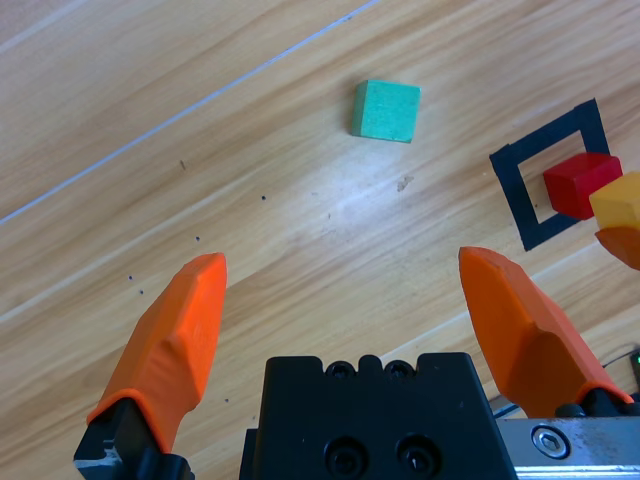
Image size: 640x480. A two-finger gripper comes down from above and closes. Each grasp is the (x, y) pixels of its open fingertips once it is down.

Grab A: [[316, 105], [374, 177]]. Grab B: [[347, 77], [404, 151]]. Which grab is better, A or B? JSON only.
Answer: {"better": "B", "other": "slips"}

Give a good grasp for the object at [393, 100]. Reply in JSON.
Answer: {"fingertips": [[372, 151], [387, 72]]}

